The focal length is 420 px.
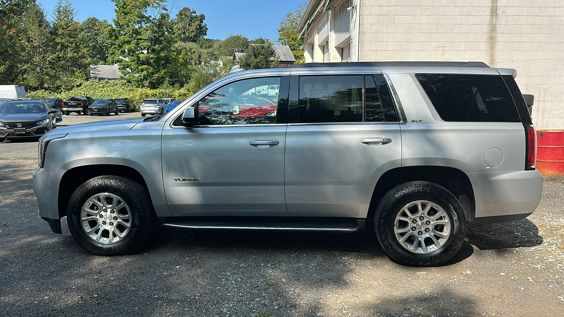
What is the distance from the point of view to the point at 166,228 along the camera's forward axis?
5.56 metres

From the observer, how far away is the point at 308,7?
61.7 feet

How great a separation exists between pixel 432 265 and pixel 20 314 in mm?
3661

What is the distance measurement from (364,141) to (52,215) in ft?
10.9

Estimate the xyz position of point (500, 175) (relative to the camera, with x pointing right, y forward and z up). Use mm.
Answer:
(2115, 4121, -162)

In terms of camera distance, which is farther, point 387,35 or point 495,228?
point 387,35

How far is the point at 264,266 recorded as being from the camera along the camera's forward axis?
4.25 meters

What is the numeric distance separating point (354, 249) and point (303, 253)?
0.59 m

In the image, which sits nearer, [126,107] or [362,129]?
[362,129]

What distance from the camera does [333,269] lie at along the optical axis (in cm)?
418

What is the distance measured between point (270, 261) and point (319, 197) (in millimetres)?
848

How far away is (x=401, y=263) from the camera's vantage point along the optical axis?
426 cm

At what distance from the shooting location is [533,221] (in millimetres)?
5785

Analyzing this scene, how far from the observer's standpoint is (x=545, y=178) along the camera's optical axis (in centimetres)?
829

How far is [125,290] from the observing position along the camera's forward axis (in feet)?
12.3

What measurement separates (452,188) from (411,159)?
683mm

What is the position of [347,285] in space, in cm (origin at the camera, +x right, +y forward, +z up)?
(59, 384, -114)

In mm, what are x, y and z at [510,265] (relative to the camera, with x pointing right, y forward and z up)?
(2318, 4309, -1081)

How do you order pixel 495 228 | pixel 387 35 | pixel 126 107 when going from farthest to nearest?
pixel 126 107 > pixel 387 35 > pixel 495 228

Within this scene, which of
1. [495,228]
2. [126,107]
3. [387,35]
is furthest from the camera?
[126,107]

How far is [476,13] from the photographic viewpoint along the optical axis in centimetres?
1048

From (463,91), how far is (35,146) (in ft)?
46.6

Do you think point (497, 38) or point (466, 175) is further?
point (497, 38)
